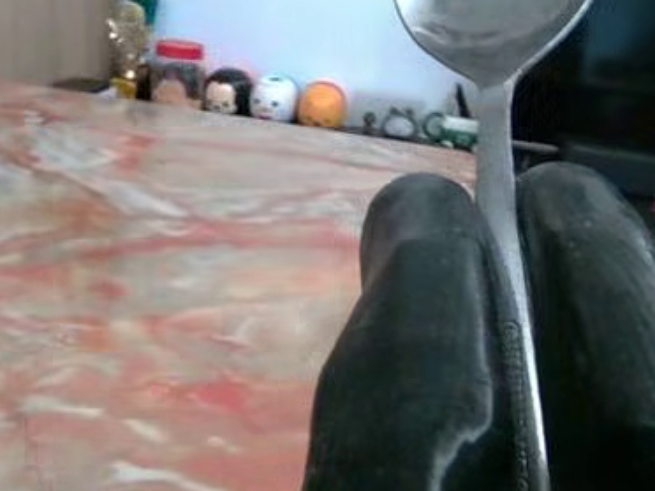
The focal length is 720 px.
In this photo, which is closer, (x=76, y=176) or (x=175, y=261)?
(x=175, y=261)

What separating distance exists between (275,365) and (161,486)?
0.105 m

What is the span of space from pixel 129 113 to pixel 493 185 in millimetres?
838

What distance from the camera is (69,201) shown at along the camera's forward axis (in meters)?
0.587

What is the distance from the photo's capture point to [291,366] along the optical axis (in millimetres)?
397

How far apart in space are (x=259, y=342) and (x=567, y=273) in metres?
0.358

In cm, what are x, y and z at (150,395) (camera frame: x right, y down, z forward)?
(-8.5, 7.2, 36.2)

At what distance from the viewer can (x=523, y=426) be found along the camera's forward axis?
0.229 feet

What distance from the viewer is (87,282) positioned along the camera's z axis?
18.24 inches

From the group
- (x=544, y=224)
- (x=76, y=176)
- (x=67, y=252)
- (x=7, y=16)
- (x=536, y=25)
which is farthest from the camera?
(x=7, y=16)

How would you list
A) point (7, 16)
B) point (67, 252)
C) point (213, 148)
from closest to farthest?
point (67, 252) → point (213, 148) → point (7, 16)

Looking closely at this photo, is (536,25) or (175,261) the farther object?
(175,261)

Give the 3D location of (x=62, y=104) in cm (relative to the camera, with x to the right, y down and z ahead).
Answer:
(-31.4, -16.9, 87.3)

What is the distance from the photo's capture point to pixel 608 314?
0.063 metres

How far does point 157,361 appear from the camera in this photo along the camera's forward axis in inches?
15.34

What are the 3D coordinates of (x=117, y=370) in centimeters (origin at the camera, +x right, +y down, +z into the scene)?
(-10.6, 6.3, 37.9)

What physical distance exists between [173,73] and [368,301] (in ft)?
4.841

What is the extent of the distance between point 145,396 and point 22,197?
29.3 centimetres

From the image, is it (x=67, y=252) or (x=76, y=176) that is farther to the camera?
(x=76, y=176)

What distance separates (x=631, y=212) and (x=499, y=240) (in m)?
0.016

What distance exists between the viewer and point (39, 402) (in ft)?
1.147

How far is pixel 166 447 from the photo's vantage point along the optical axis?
0.328m

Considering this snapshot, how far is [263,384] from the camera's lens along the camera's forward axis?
38.0cm
